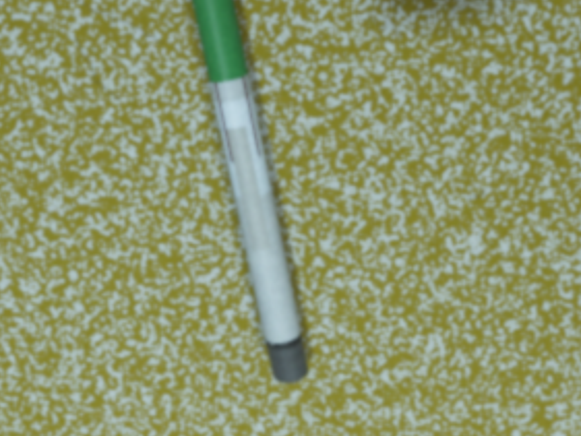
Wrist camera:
### Depth reading at the pen @ x=247, y=160?
a) 10.4 cm b) 19.5 cm
b

### Estimate how far from the lens pixel x=52, y=60 is.
a) 50.0 cm b) 31.0 cm c) 19.2 cm d) 11.9 cm
c

### distance from camera to pixel x=522, y=42?
a) 20.0 cm b) 11.5 cm
a

